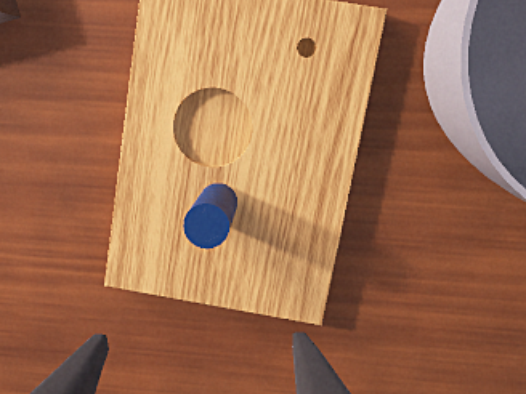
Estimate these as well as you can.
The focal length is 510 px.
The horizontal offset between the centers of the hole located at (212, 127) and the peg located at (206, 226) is 45 millimeters.
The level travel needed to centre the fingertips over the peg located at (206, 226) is 13 millimeters.
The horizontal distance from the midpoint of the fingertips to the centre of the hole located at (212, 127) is 48 millimeters.
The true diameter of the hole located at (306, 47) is 11 millimeters.
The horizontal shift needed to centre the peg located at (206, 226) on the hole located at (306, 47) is 104 millimeters.
